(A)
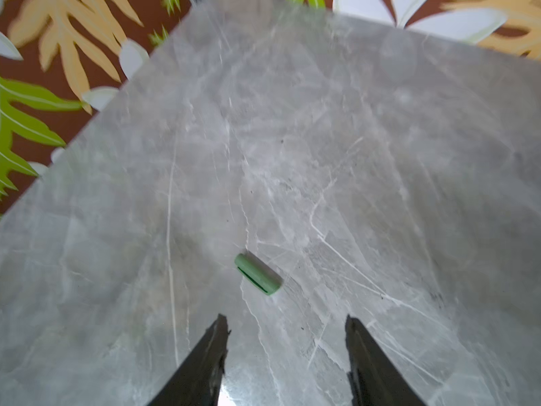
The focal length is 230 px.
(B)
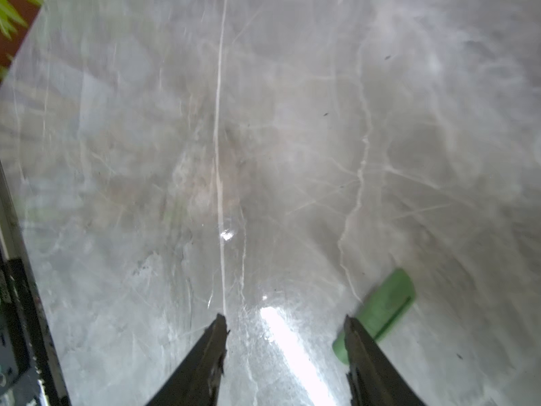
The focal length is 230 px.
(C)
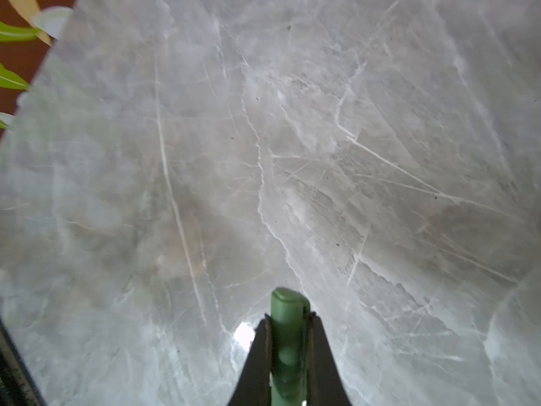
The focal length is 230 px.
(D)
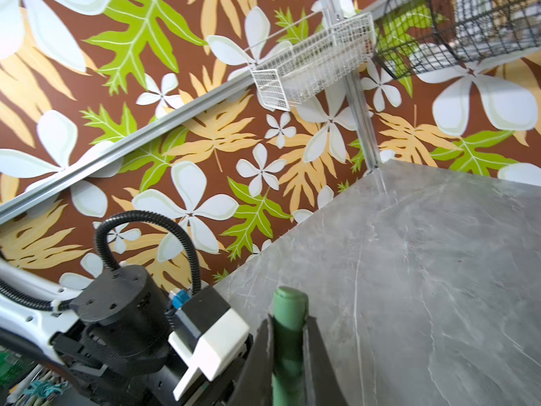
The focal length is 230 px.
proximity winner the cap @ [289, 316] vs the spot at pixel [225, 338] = cap @ [289, 316]
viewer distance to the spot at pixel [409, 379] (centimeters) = 28.9
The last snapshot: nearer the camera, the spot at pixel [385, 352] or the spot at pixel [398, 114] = spot at pixel [385, 352]
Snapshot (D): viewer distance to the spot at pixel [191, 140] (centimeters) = 59.8
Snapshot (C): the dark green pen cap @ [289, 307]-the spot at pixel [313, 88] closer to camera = dark green pen cap @ [289, 307]
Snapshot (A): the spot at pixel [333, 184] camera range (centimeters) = 26.6
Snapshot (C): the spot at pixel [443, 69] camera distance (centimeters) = 17.9
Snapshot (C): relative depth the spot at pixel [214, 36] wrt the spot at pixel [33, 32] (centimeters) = -14.3
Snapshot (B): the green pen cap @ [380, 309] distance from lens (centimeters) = 12.5
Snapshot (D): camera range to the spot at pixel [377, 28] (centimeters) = 53.0
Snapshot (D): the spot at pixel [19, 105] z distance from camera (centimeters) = 47.8
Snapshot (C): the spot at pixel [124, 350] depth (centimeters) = 25.0
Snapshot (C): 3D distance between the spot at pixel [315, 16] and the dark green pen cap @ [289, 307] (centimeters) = 25.9
